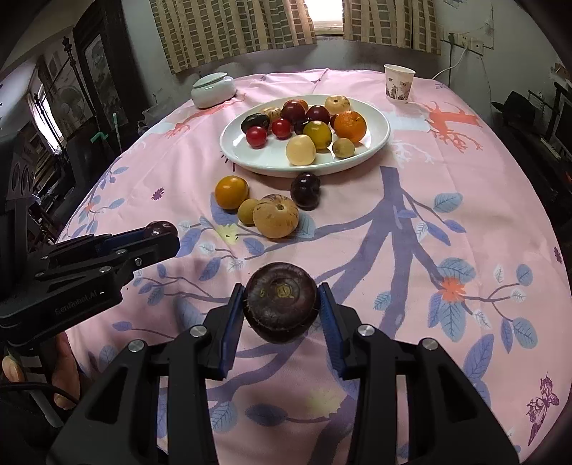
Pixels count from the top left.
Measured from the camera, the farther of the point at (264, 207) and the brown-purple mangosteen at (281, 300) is the point at (264, 207).
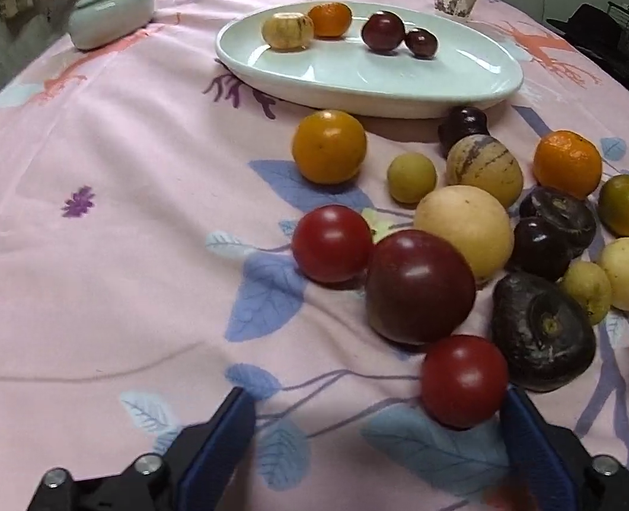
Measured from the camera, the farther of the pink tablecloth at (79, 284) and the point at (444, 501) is the pink tablecloth at (79, 284).
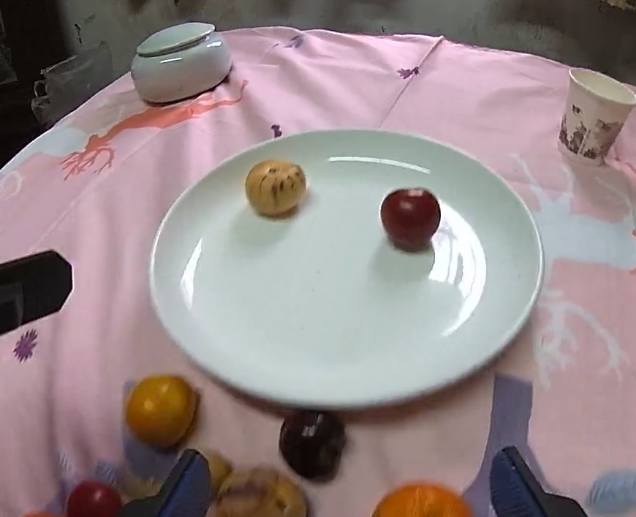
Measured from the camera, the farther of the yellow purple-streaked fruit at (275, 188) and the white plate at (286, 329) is the yellow purple-streaked fruit.
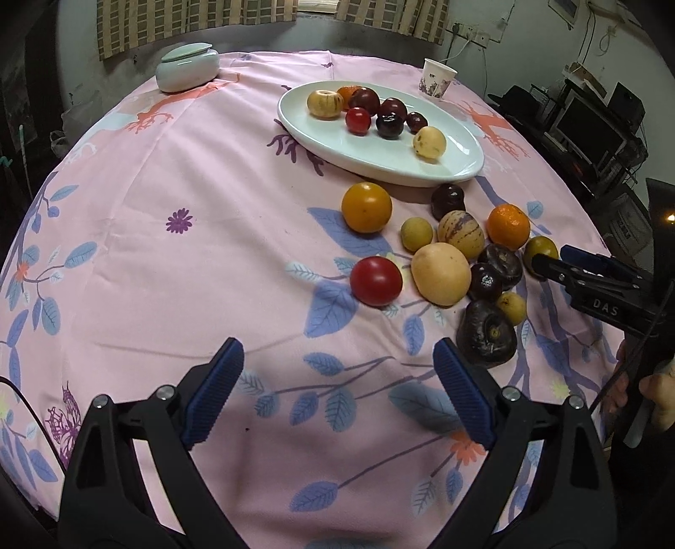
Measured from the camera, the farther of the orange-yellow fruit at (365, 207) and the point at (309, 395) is the orange-yellow fruit at (365, 207).
